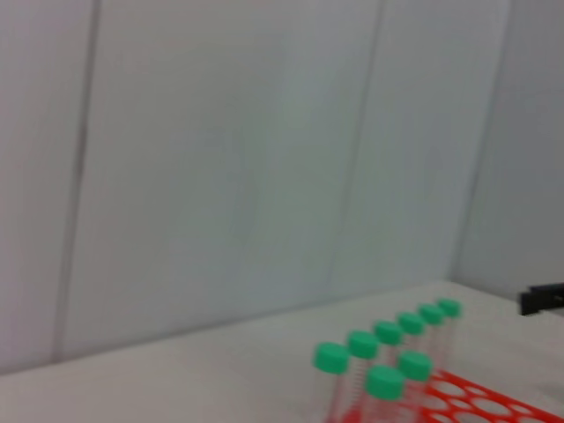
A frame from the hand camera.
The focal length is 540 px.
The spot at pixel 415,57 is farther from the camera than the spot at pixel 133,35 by 29.7 cm.
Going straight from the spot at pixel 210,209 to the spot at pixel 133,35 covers 18.9 cm.
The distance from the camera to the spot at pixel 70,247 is 46.8 cm.
